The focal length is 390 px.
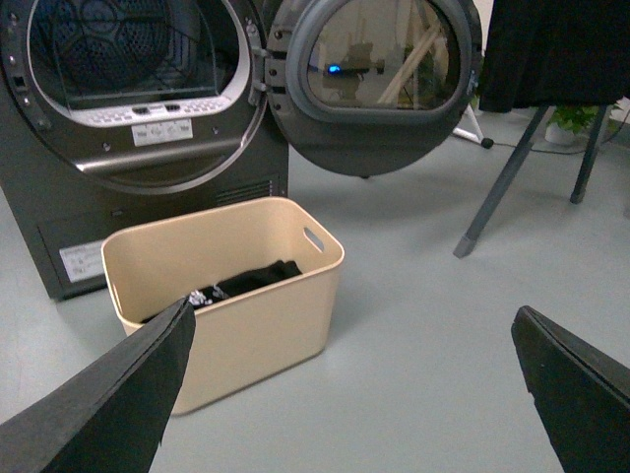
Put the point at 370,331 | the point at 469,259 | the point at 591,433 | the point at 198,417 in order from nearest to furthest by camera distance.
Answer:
the point at 591,433 < the point at 198,417 < the point at 370,331 < the point at 469,259

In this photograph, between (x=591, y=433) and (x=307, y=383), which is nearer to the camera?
(x=591, y=433)

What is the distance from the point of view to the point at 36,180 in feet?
2.365

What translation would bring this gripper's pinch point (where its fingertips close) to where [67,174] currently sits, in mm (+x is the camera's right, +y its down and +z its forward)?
(-481, -146, 640)

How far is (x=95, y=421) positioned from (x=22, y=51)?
80.7cm

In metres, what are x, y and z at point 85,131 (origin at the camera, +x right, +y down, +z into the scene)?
(-0.434, -0.209, 0.737)

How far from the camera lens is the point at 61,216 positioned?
0.761 metres

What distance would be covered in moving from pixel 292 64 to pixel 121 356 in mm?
840

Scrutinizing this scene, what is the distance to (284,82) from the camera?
0.839 meters

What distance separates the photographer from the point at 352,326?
84.6 centimetres

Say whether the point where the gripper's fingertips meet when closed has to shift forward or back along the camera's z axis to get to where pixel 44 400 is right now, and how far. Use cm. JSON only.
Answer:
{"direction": "back", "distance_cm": 3.8}

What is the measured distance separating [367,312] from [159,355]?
2.740 ft

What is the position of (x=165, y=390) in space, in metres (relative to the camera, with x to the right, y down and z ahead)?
(-0.033, 0.033, 0.086)

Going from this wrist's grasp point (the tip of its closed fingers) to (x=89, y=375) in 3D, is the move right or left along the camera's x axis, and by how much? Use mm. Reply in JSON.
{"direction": "left", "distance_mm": 51}

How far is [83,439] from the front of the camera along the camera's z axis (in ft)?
0.197

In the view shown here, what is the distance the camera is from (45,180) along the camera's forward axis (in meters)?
0.728

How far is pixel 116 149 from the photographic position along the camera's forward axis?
0.773 m

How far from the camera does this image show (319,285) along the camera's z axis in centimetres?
62.4

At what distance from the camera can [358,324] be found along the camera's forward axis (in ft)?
2.803

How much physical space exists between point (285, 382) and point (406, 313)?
1.100 feet

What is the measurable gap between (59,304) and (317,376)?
1.960 ft

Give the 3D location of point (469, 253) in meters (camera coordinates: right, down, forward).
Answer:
(0.452, 0.034, 1.146)

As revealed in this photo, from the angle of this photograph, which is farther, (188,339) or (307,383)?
(307,383)

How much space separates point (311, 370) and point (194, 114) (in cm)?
57.3

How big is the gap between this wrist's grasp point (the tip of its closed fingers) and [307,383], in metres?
0.647

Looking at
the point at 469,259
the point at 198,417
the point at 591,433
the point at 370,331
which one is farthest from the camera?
the point at 469,259

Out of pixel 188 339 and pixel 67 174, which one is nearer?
pixel 188 339
